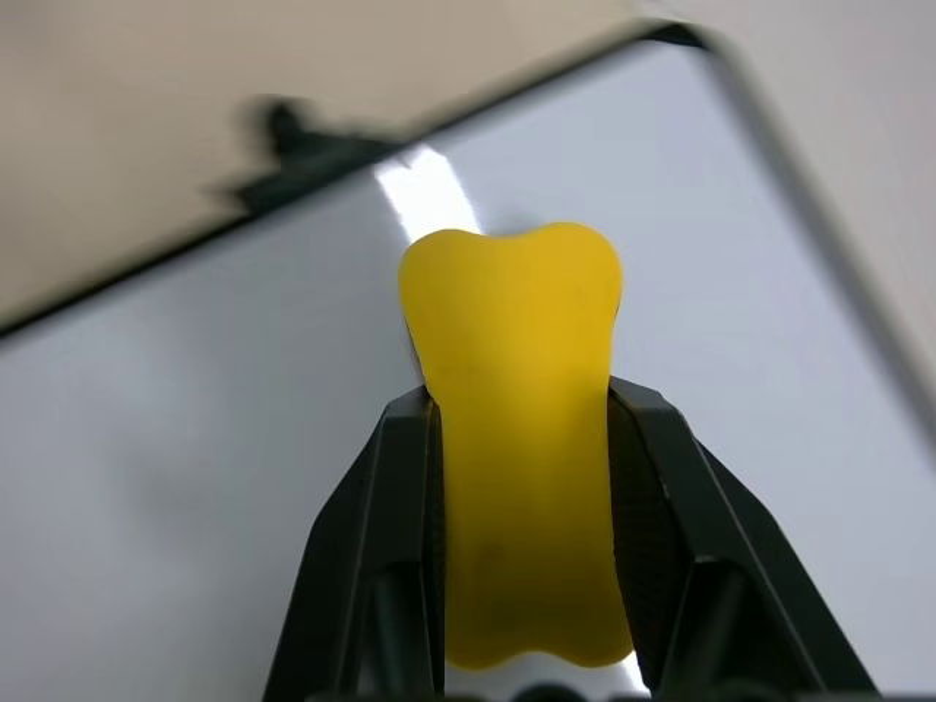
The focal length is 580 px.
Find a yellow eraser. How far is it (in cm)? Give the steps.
Position in the image: (512, 323)
Opposite edges: (509, 237), (520, 654)
Size in pixels = √((520 − 509)² + (654 − 237)²) = 417 px
Actual size ≈ 6.4 cm
Distance = focal length × actual size ÷ size in pixels = 580 × 6.4 ÷ 417 = 8.9 cm
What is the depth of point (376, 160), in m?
0.114
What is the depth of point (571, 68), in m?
0.117
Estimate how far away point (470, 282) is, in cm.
9.1
